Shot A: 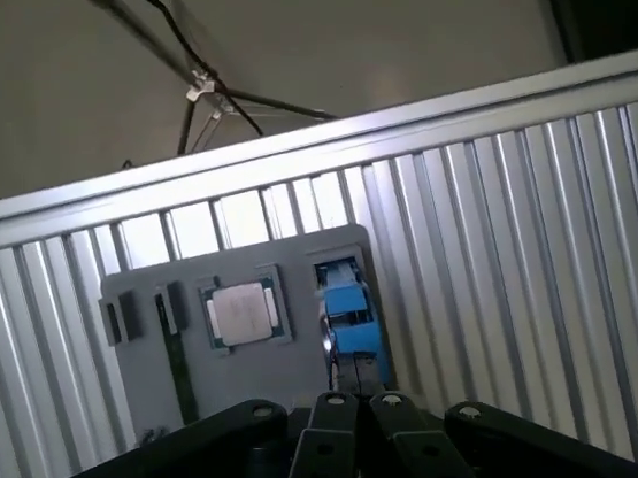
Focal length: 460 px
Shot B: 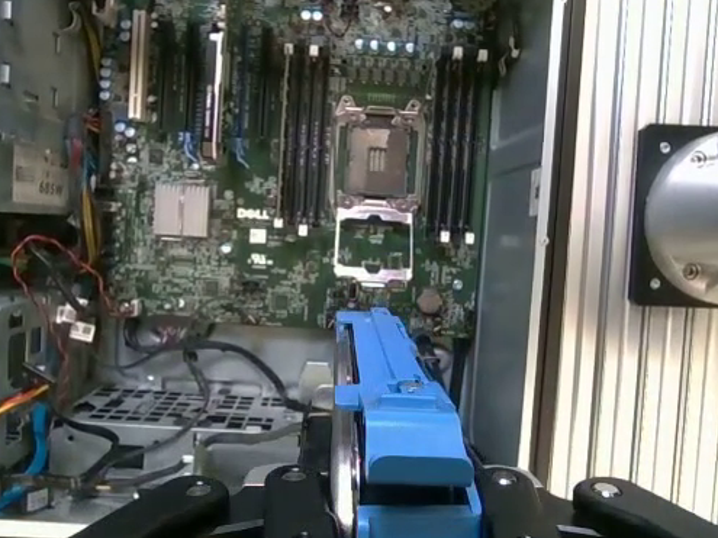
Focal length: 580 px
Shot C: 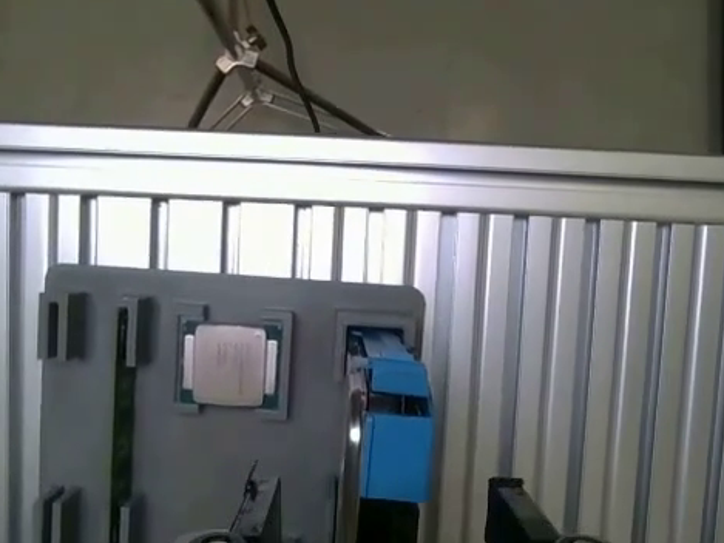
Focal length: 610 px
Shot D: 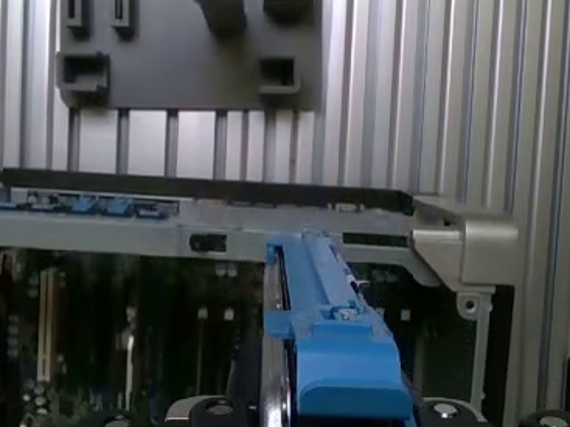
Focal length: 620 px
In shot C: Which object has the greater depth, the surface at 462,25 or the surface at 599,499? The surface at 462,25.
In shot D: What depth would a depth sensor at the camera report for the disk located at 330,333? About 124 mm.
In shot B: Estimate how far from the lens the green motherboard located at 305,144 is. About 475 mm.
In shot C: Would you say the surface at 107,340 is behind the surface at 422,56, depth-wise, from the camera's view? Nope.
